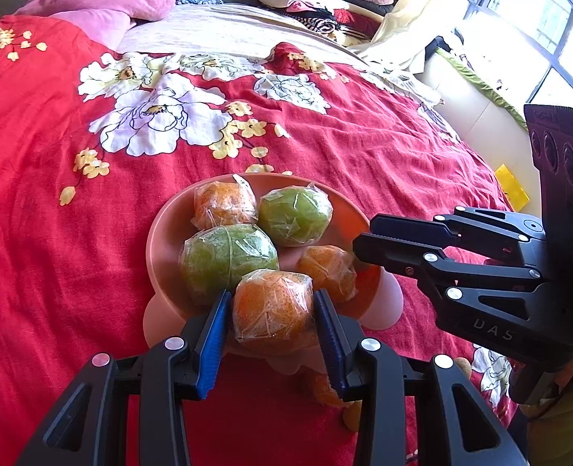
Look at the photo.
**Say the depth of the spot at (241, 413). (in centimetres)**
Depth: 10.8 centimetres.

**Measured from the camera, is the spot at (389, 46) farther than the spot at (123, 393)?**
Yes

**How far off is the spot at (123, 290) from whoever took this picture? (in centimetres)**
The depth is 11.8 centimetres.

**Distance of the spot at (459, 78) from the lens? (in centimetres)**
117.6 centimetres.

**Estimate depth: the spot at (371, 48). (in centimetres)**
About 117.3 centimetres from the camera.

